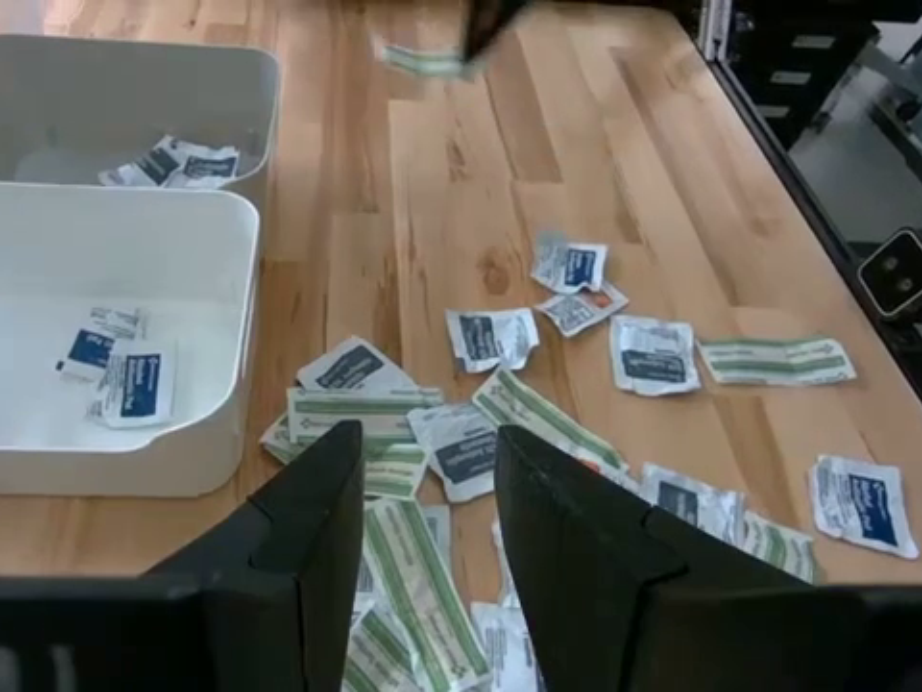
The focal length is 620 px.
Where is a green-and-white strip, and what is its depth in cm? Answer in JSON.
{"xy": [402, 550], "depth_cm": 28.7}
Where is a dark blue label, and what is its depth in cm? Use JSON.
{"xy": [871, 500], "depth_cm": 32.6}
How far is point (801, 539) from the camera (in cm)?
31.0
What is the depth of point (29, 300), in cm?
35.8
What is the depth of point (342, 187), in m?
0.450
